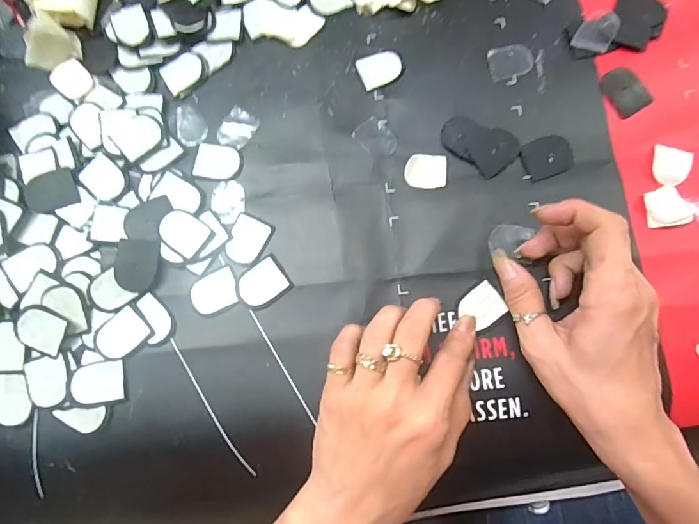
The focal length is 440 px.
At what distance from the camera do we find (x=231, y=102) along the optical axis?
312 millimetres

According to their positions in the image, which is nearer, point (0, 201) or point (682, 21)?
point (0, 201)

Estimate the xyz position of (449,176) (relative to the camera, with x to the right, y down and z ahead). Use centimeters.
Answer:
(6.9, -5.8, 30.5)

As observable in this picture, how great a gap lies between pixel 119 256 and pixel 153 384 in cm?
8.6

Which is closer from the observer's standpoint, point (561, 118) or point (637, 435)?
point (637, 435)

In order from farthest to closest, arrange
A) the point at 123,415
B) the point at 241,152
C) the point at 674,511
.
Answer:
the point at 241,152, the point at 123,415, the point at 674,511

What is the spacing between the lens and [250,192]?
30.3cm

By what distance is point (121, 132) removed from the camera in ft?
0.98

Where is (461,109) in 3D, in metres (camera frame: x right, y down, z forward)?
(0.079, -0.108, 0.313)

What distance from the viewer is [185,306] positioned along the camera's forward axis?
11.33 inches

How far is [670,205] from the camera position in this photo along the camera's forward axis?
30.1 cm

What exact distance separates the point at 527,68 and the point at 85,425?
0.38m

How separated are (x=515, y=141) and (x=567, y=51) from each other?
8.0cm

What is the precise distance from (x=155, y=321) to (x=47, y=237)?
9.4 cm

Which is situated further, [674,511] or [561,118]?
[561,118]

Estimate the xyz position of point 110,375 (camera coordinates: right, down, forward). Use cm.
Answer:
(-15.1, 7.2, 27.6)

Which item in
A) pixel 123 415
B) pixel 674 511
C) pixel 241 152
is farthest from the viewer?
pixel 241 152

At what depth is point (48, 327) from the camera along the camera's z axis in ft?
0.90

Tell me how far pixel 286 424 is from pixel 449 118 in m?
0.23

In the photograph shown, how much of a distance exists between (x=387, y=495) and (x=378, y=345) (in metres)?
0.08

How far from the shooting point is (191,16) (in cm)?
31.6

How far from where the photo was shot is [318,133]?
30.9 cm

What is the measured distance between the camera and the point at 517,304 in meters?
0.28
